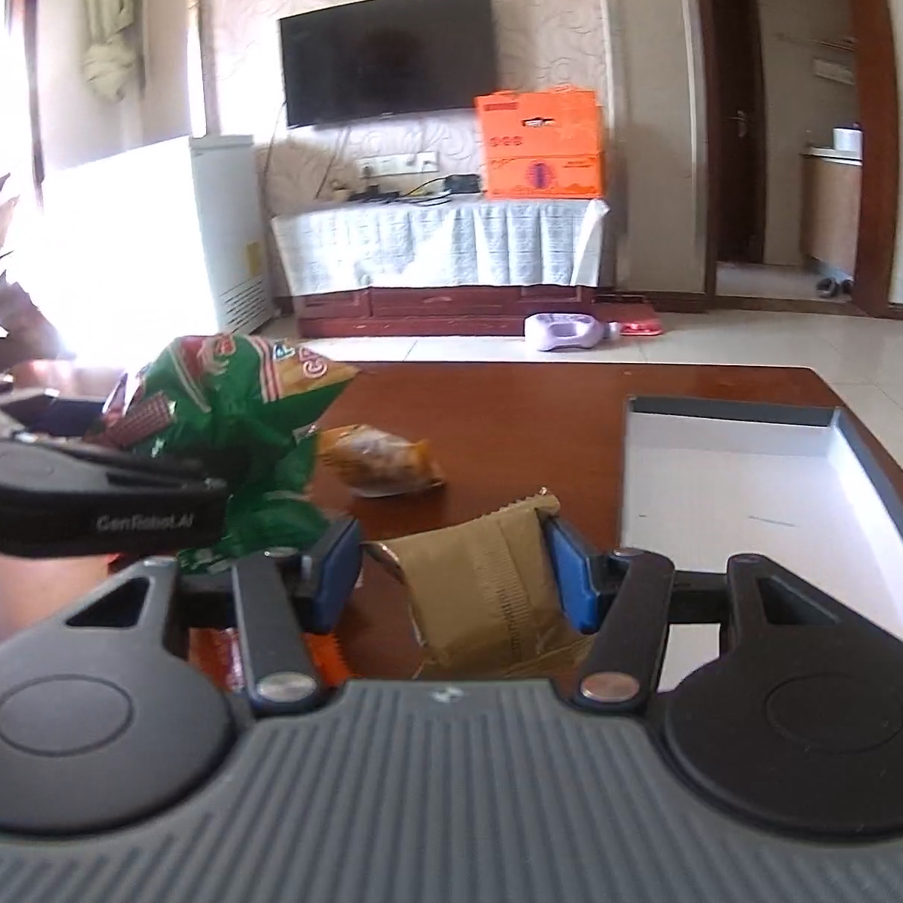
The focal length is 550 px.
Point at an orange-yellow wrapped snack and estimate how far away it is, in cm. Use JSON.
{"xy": [382, 461], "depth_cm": 36.3}
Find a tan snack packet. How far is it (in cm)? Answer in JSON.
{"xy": [494, 591], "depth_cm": 12.4}
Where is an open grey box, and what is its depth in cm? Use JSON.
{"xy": [732, 413], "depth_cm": 39.2}
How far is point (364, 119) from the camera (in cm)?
223.4
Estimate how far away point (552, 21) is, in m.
1.917
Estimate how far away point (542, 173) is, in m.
1.832
